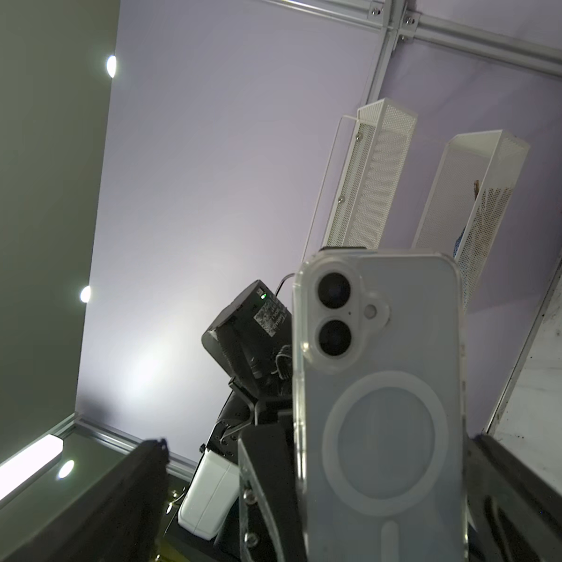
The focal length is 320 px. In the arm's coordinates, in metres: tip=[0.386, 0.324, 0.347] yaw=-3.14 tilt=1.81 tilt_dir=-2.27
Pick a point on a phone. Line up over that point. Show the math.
Phone: at (379, 350)
Where the gripper would land: (350, 472)
Offset right in the image ≈ 0.034 m
Offset up in the image ≈ -0.011 m (measured in the arm's xy plane; from this camera angle, the point appears above the landing spot)
Image right, in the arm's axes = (cos(yaw), sin(yaw)) = (cos(-3.14), sin(-3.14)) = (-1.000, -0.002)
Image up, in the arm's axes = (-sin(yaw), cos(yaw)) = (0.002, -1.000)
Move = offset right × image right + offset up × image up = 0.034 × (-1.000, -0.002) + (-0.011) × (0.002, -1.000) = (-0.034, 0.011) m
Target = tip + move = (0.386, 0.324) + (-0.034, 0.011) = (0.352, 0.335) m
Distance to move = √((-0.034)² + 0.011²) = 0.036 m
Lined up before the move (within 0.02 m)? 0.036 ≥ 0.02, so no
